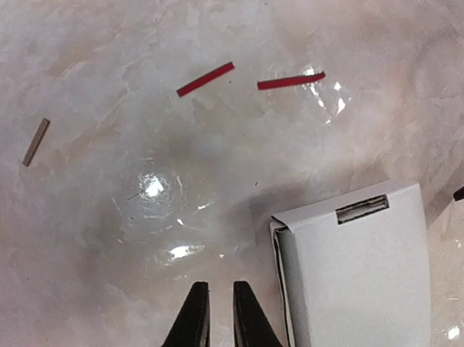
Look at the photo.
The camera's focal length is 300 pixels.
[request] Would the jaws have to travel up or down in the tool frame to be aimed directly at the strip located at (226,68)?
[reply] up
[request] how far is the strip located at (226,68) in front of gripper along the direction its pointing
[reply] 10.4 centimetres
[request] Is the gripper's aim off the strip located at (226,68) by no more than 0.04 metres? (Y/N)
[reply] N
